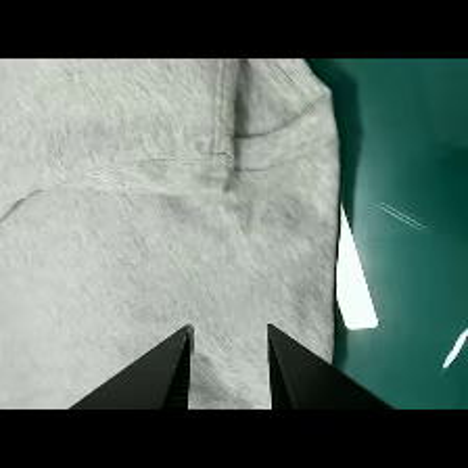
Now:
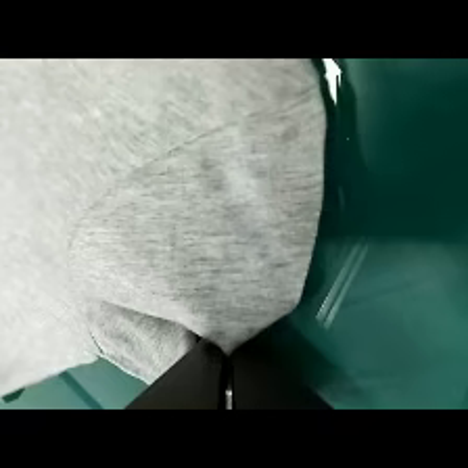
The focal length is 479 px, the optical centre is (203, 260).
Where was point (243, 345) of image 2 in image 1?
on the gripper
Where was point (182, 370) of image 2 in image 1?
on the gripper
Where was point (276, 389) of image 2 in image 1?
on the gripper
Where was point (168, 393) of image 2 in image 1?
on the gripper
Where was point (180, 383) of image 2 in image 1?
on the gripper
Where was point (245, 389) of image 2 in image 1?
on the gripper
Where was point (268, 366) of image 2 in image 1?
on the gripper
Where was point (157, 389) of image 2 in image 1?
on the gripper
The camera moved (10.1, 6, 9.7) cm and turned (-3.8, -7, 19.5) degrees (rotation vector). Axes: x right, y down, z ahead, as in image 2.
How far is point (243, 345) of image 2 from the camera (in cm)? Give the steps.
Same point in image 1: it moves with the camera, so can't triangulate
Depth by eye ≈ 14.8 cm
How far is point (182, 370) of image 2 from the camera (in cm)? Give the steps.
Same point in image 1: it moves with the camera, so can't triangulate
Depth by eye ≈ 12.6 cm
